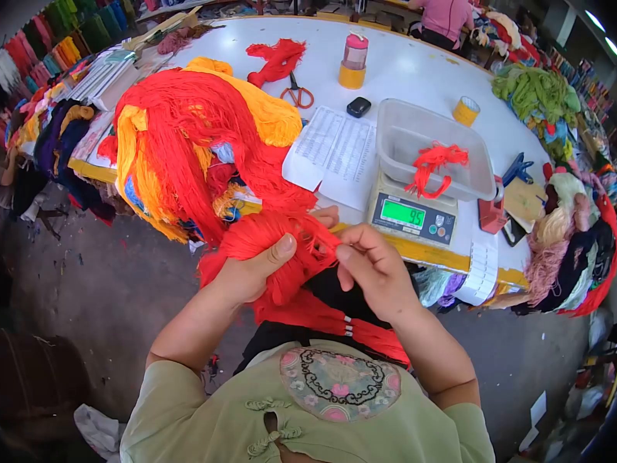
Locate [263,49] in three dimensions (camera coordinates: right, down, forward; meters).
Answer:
(-0.165, -0.696, 0.709)

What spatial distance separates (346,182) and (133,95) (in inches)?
20.71

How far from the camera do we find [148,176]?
1.411ft

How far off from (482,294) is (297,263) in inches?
19.37

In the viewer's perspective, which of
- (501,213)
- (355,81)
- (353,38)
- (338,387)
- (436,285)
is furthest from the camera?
(436,285)

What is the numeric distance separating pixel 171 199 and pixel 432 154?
1.939 feet

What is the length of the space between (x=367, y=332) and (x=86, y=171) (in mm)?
953

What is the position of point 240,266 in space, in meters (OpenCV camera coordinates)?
(-0.069, 0.035, 0.233)

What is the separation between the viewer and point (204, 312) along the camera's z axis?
0.265 meters

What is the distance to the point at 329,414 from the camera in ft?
0.641

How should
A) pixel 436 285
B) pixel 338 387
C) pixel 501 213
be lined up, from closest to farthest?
1. pixel 338 387
2. pixel 501 213
3. pixel 436 285

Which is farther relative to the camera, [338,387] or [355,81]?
[355,81]

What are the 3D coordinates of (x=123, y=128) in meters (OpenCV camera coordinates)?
(-0.416, -0.232, 0.383)

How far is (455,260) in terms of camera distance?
18.23 inches

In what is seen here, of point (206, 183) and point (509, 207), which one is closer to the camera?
point (206, 183)

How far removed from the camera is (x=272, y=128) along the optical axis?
1.701ft

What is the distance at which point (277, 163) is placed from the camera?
50.8 centimetres

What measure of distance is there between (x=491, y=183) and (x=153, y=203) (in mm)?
740

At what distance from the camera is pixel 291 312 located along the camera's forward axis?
53.3cm

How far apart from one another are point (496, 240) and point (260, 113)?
2.200ft

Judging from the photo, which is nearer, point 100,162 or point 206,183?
point 206,183

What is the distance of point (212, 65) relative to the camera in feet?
1.431

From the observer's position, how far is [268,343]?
50.6 cm
